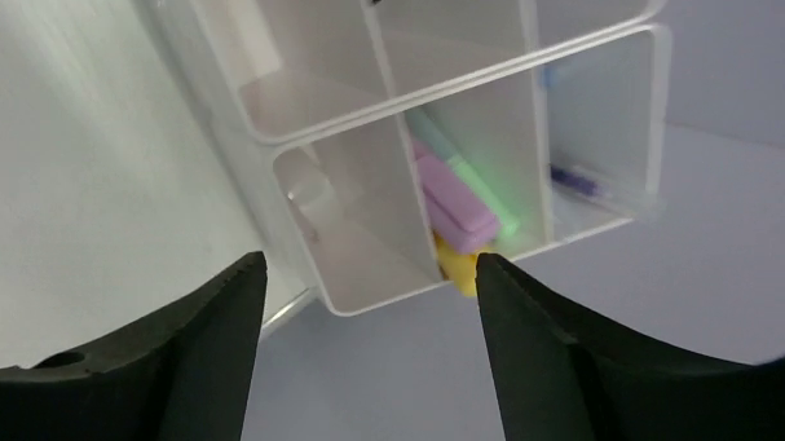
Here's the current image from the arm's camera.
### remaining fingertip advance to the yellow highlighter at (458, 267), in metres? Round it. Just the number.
0.04

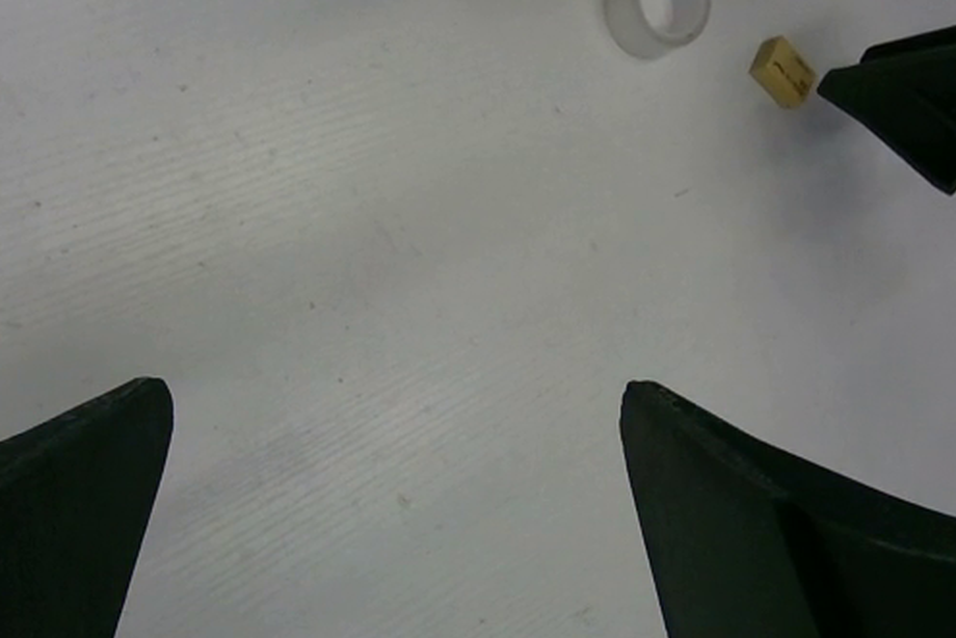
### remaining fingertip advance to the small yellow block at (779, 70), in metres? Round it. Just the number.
0.26

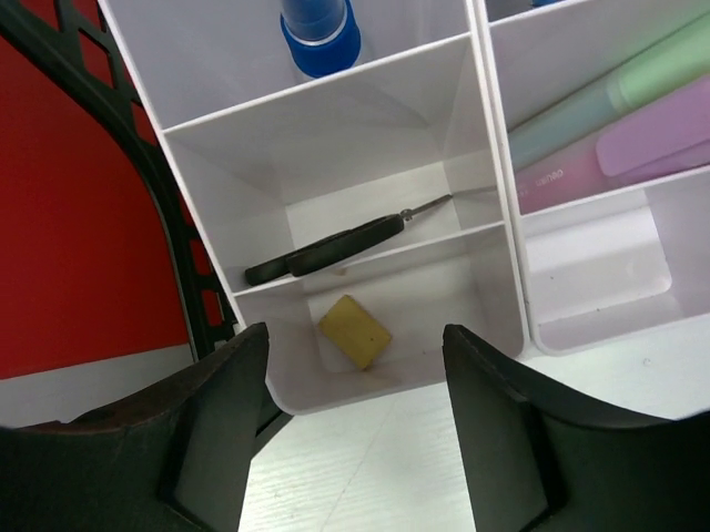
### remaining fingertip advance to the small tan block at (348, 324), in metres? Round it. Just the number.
0.05

